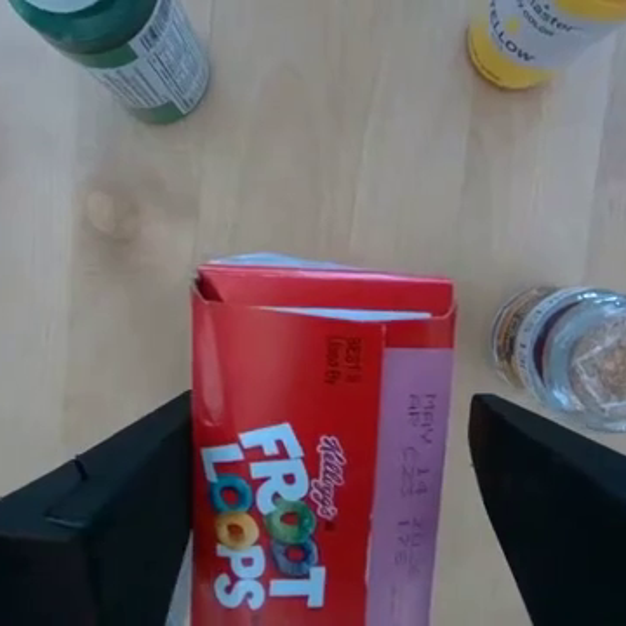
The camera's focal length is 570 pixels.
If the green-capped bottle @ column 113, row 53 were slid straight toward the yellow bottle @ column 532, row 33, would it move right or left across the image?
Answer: right
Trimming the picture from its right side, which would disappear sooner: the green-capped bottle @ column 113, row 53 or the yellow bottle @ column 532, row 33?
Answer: the yellow bottle
